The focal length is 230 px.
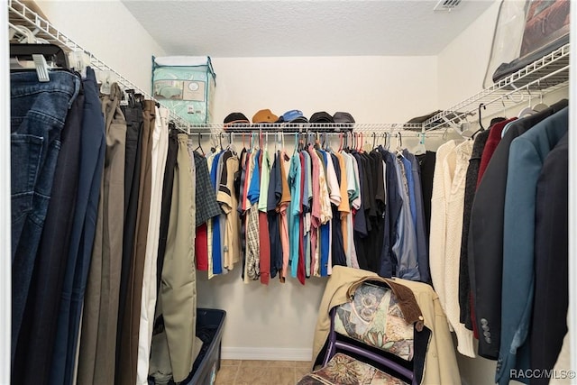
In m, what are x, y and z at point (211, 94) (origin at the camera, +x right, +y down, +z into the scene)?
(-0.57, -0.72, 1.71)

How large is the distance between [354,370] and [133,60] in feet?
7.45

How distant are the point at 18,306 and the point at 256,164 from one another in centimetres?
117

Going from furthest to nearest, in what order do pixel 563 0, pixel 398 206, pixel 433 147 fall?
pixel 433 147 > pixel 398 206 > pixel 563 0

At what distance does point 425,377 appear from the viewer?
3.80 feet

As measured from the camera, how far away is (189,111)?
1.58m

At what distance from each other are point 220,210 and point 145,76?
3.63 ft

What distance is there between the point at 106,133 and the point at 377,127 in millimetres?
1664

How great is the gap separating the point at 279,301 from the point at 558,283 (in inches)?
65.1

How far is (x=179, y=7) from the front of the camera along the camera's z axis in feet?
4.62

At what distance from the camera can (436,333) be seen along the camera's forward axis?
1.19 m

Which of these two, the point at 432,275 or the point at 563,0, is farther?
the point at 432,275

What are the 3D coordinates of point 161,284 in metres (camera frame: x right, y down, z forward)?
(-0.57, 0.41, 1.04)

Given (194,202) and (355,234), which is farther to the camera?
(355,234)

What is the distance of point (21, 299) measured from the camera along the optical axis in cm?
48

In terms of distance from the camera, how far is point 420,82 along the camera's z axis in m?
1.85

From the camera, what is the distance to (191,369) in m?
1.14

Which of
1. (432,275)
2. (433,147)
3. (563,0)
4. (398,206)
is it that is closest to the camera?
(563,0)

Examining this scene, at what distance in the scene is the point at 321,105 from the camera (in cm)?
187

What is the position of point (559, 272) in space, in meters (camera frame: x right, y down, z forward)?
(0.64, 0.19, 0.55)

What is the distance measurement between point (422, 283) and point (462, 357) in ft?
2.43

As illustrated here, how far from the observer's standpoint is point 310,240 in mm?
1481

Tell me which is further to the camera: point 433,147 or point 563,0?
point 433,147
